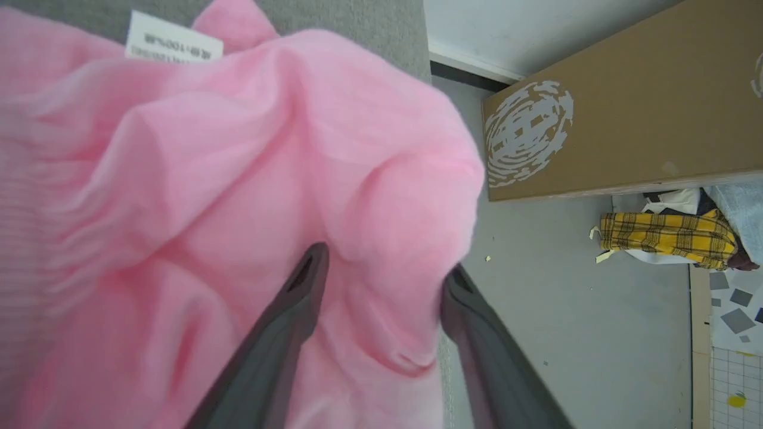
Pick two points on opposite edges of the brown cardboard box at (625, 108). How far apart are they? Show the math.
Real span ≈ 24.0 cm
Edge pixels: (619, 32), (633, 190)
Apparent span = √((633 - 619)² + (190 - 32)²) = 159 px
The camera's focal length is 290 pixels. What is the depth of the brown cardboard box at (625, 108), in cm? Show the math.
Distance = focal length · real span / apparent span = 290 · 24.0 / 159 = 43.8 cm
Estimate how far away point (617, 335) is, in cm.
81.3
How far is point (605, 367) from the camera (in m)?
0.771
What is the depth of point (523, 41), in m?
0.533
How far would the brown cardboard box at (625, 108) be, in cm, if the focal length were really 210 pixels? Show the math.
Distance = focal length · real span / apparent span = 210 · 24.0 / 159 = 31.7 cm
